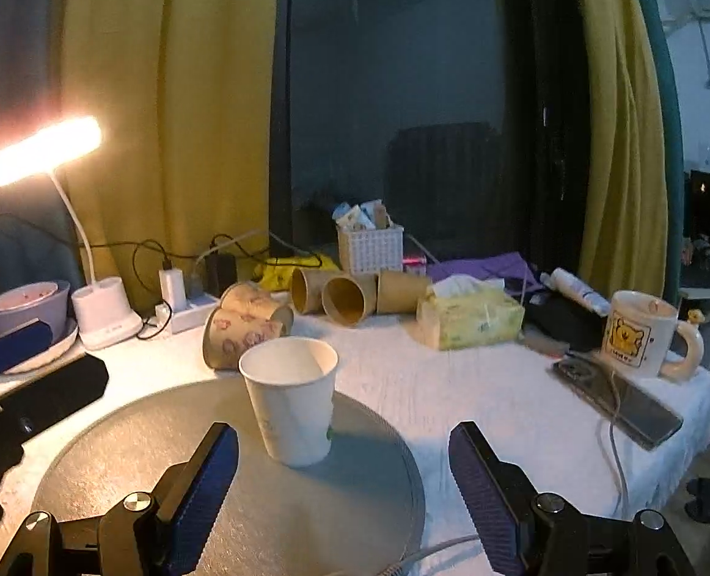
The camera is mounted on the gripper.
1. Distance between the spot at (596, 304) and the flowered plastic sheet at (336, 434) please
The camera can't see the flowered plastic sheet from here.
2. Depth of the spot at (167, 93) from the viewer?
about 46.9 centimetres
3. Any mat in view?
yes
